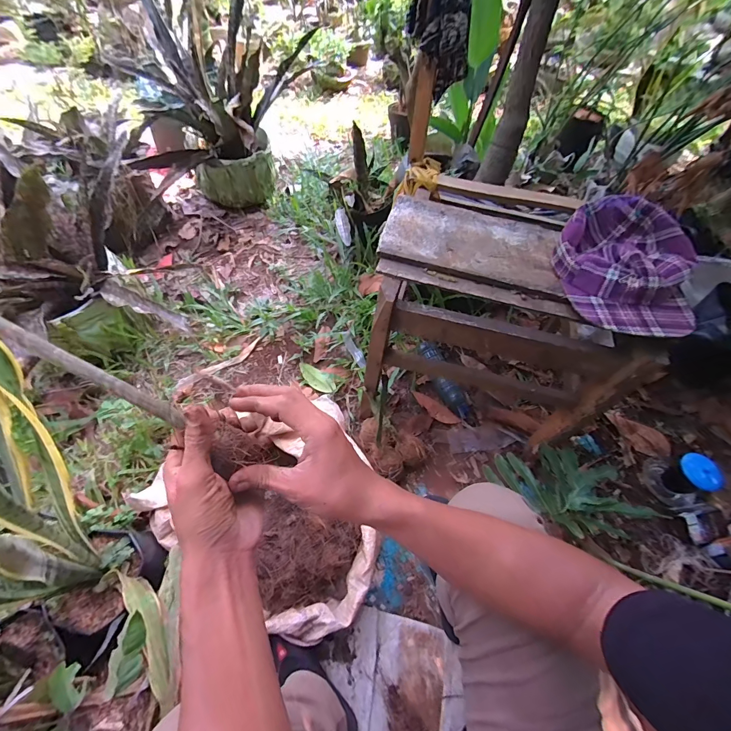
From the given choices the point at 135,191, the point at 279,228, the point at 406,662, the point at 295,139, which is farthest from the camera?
the point at 295,139

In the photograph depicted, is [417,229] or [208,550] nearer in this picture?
[208,550]

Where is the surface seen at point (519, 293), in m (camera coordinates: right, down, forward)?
(0.246, -0.116, 0.570)

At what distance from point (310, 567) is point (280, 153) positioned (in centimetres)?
183.6

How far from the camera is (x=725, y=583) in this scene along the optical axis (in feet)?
2.412

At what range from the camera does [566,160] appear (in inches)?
61.96

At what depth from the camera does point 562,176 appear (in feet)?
5.336

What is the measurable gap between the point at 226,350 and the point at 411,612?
0.788 meters

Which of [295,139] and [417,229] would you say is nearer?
[417,229]

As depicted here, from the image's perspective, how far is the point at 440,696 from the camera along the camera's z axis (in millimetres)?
626

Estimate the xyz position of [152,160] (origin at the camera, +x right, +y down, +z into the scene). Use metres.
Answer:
(-0.677, -0.649, 1.130)

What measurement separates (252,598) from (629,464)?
0.975 metres

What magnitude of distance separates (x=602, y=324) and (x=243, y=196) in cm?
131.8

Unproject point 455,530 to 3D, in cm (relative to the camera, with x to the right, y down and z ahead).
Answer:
(7.7, 14.1, 30.4)

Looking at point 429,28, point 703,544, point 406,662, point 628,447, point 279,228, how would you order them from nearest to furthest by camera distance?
point 429,28 → point 406,662 → point 703,544 → point 628,447 → point 279,228

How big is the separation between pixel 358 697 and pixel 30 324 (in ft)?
3.226

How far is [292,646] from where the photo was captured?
59.8cm

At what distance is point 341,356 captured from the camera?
102.9 centimetres

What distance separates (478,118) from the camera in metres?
1.095

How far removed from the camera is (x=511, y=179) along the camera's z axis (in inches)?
46.75

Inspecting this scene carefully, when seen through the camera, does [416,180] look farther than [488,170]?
No

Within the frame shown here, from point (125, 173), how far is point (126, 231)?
0.190 metres

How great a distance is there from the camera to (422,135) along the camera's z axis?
2.247ft
